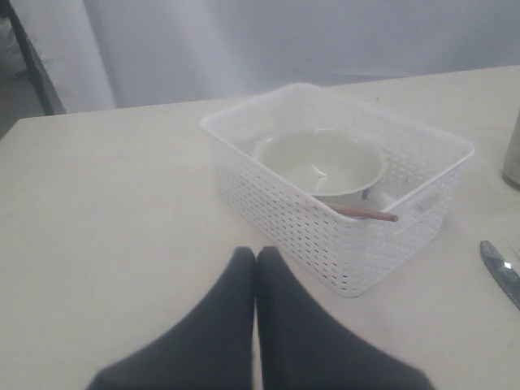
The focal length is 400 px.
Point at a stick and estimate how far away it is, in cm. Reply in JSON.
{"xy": [365, 213], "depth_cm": 26.9}
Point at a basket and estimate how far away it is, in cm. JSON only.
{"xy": [284, 219], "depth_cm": 33.5}
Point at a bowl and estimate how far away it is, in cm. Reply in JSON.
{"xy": [316, 162], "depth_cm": 47.2}
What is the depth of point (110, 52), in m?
0.85
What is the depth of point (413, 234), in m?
0.33
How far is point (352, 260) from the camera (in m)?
0.29
